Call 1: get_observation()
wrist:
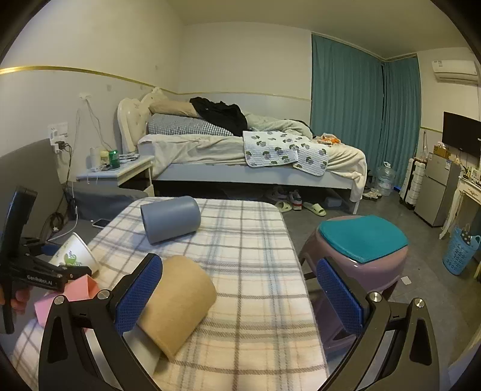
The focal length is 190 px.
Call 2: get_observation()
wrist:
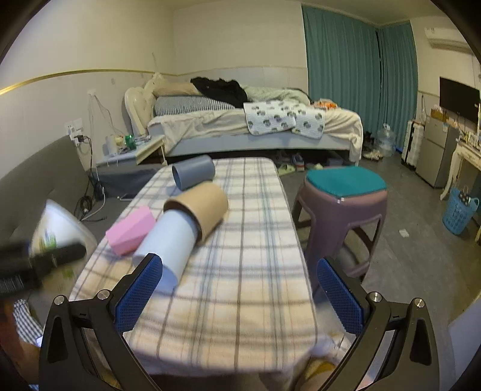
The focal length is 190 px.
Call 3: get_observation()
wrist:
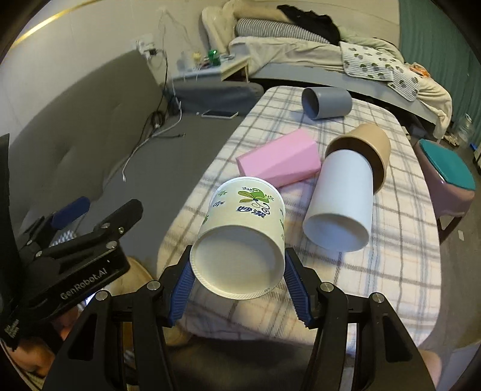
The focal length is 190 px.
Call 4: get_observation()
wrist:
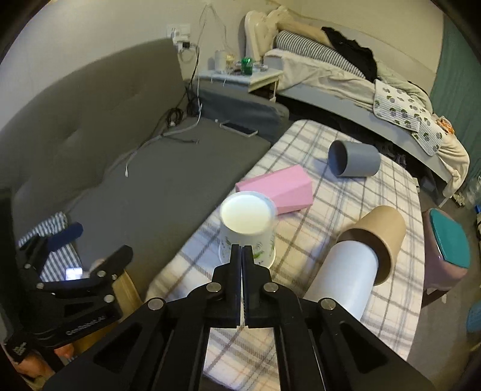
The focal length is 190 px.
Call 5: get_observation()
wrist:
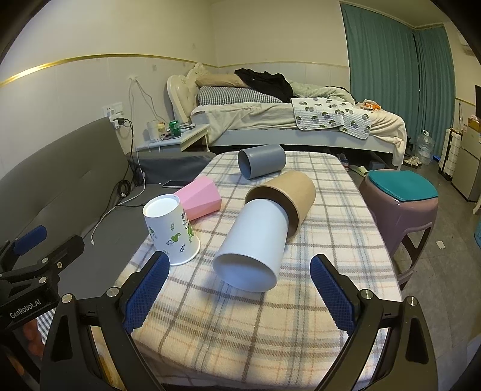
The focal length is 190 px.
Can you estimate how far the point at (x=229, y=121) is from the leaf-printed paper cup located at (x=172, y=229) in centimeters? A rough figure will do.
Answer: ~140cm
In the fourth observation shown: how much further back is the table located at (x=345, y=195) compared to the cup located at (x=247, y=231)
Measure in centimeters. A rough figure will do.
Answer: The gap is 13cm.
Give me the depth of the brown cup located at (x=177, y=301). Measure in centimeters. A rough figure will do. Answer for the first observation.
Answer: It's 13cm away.
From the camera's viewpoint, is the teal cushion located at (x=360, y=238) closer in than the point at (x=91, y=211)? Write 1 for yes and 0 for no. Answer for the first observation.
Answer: 1
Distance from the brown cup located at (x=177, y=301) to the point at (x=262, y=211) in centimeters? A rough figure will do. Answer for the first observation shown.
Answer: Somewhere around 33cm.
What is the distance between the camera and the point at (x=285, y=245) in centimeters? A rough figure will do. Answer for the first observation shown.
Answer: Maybe 32cm.
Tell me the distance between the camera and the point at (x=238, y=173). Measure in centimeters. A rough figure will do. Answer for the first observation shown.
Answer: The point at (x=238, y=173) sits about 137cm away.
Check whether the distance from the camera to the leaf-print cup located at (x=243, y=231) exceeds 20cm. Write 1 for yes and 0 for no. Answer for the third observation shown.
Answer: 0
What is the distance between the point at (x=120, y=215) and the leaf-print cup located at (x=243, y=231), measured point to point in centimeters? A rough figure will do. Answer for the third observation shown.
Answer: It comes to 9cm.
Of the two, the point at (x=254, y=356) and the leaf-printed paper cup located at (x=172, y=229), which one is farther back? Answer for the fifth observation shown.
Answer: The leaf-printed paper cup located at (x=172, y=229), by depth.
